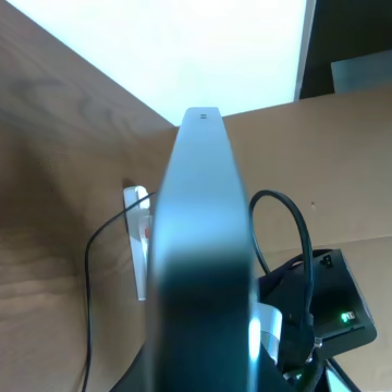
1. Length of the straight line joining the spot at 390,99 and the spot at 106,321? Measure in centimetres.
90.7 centimetres
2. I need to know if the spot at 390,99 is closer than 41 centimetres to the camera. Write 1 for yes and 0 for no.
0
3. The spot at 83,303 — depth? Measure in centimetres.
47.7 centimetres
